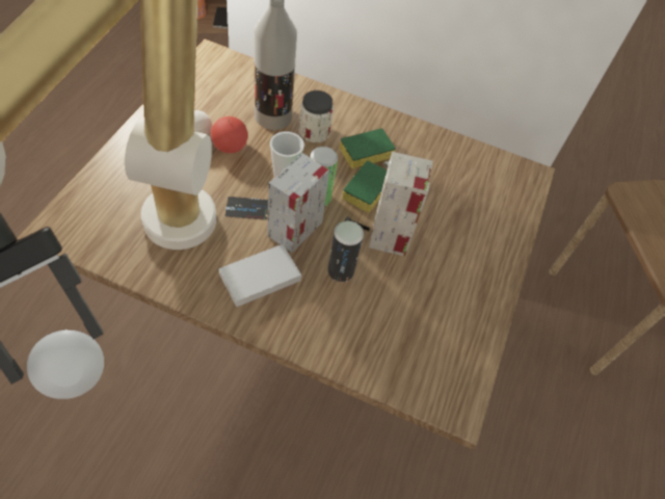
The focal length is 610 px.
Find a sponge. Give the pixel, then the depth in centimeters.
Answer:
(366, 186), 129.0 centimeters

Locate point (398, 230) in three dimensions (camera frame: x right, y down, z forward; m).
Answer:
(0.127, -0.037, 1.173)

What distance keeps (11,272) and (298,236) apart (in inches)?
21.56

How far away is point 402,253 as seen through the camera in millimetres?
1229

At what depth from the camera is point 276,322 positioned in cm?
112.1

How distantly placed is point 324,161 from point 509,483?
1.132 m

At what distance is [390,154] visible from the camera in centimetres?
137.3

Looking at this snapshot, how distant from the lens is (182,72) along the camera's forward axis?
950mm

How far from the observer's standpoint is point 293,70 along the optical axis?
129.7 cm

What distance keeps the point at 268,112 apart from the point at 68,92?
1.459 meters

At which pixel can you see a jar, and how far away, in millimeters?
(316, 115), 1323 millimeters

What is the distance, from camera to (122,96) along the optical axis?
2463 mm

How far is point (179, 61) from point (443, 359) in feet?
2.233

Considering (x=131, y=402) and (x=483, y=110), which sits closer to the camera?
(x=483, y=110)

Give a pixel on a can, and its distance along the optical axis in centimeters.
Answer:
(345,251), 109.4 centimeters

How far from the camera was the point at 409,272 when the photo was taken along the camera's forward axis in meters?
1.214

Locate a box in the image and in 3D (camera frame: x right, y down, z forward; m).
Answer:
(260, 274), at (-0.137, 0.048, 1.150)

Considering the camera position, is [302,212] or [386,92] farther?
[386,92]

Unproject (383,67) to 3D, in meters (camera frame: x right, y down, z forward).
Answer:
(0.134, -0.474, 1.579)

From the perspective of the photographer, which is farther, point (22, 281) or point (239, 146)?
point (22, 281)

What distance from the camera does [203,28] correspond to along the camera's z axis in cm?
275.2
